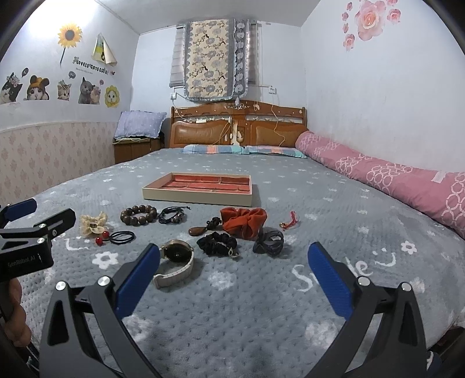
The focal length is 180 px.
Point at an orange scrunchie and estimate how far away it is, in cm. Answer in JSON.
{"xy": [243, 223], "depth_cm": 32.3}
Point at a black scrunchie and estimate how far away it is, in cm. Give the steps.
Position in the image: (226, 242)
Edge pixels: (196, 242), (237, 245)
Size in pixels = √((237 - 196)² + (245 - 242)²) = 41 px
Actual size ≈ 6.8 cm
Depth = focal length · actual size / size in pixels = 180 · 6.8 / 41 = 29.9 cm
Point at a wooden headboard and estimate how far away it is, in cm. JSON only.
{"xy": [246, 124], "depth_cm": 211.9}
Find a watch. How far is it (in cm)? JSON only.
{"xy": [176, 251], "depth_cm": 24.3}
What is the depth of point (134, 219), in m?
0.35
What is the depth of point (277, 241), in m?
0.27
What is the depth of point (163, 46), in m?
1.88
